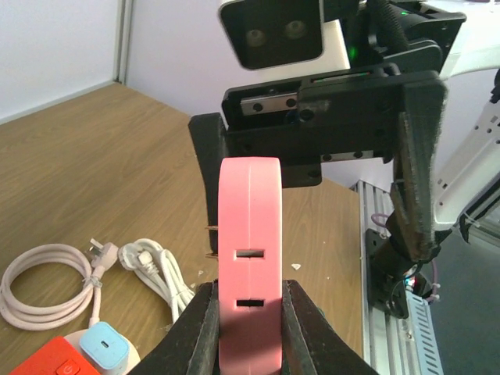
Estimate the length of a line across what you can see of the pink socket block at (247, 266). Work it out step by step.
Physical size ≈ 1.6 cm
Edges: (219, 266), (281, 266)
Size in the image = 281 − 219 = 62 px
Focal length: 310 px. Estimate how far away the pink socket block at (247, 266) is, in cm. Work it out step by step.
Distance from the camera = focal length × physical size / size in the image = 310 × 1.6 / 62 = 8.0 cm
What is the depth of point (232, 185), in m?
0.080
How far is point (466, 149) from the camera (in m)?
0.422
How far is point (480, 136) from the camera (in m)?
0.404
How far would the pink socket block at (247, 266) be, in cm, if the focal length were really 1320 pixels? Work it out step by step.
Distance from the camera = focal length × physical size / size in the image = 1320 × 1.6 / 62 = 34.1 cm
